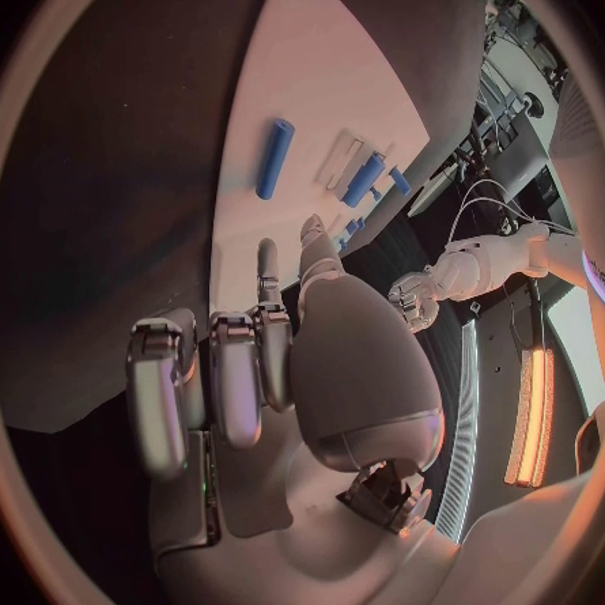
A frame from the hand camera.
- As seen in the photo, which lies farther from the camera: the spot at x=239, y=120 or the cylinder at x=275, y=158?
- the cylinder at x=275, y=158
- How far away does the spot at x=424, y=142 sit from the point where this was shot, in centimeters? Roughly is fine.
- 26 cm
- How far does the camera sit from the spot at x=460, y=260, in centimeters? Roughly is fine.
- 30 cm
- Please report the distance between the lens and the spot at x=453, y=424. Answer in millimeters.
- 1477 mm
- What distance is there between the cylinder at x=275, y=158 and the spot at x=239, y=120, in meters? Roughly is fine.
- 0.03 m
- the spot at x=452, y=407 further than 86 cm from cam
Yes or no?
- yes
